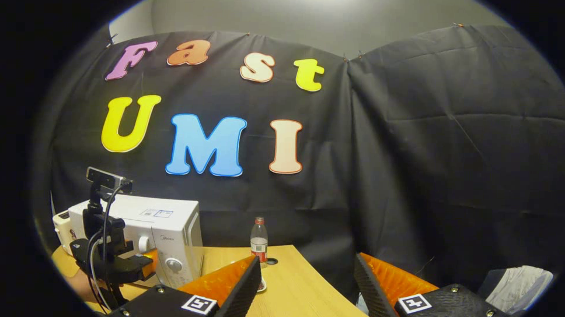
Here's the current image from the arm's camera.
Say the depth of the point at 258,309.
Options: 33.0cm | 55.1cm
33.0cm

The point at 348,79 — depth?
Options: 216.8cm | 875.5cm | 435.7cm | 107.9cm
107.9cm

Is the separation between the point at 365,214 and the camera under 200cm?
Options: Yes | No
Yes

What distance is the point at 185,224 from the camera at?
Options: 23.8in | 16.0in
16.0in

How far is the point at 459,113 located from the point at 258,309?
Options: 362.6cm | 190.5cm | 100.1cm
100.1cm

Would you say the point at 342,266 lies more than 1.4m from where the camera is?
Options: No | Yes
No

